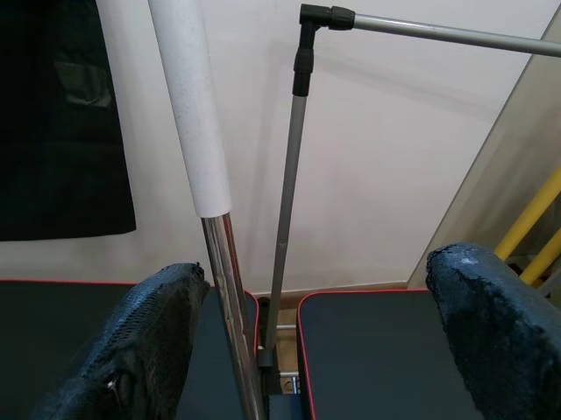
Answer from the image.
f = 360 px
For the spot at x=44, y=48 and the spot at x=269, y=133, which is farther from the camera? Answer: The spot at x=269, y=133.
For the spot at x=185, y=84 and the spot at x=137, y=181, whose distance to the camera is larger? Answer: The spot at x=137, y=181.
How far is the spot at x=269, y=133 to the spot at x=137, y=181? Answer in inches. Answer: 10.0 in.
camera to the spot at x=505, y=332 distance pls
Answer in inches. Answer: 2.7 in.
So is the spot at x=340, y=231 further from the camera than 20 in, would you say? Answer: Yes.
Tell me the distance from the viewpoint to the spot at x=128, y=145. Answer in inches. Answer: 22.7 in.
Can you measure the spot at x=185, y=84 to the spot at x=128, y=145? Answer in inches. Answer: 18.9 in.
